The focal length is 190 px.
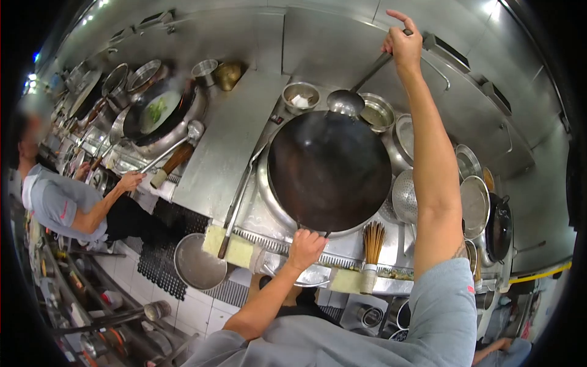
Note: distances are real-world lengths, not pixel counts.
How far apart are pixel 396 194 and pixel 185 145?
1.080 meters

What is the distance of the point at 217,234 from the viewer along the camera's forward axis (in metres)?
0.677

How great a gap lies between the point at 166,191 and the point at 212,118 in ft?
1.518

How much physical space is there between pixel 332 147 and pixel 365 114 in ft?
0.981

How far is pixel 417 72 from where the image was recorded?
243 mm

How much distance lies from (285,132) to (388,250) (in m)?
0.704

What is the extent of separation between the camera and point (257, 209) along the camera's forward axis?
2.573 ft

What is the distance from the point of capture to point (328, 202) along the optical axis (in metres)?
0.635

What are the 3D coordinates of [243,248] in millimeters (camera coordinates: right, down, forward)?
(-202, 251, 672)

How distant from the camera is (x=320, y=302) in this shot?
1.356m

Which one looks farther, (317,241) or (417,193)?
(317,241)

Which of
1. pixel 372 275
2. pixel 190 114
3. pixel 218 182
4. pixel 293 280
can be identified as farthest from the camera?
pixel 190 114

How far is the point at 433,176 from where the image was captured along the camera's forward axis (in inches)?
9.35

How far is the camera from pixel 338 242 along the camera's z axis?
77.2 cm

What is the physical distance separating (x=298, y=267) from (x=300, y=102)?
822mm

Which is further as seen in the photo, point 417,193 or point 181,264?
point 181,264

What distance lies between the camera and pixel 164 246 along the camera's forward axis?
4.761ft

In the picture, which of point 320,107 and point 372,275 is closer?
point 372,275

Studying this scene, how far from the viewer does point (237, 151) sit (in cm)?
80.9

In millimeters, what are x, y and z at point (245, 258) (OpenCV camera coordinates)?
(-194, 286, 659)

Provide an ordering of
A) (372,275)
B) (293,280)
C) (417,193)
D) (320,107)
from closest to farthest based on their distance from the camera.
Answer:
(417,193) < (293,280) < (372,275) < (320,107)

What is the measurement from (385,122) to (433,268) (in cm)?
88.1

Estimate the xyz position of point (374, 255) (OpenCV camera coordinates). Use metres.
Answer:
(0.317, 0.292, 0.674)
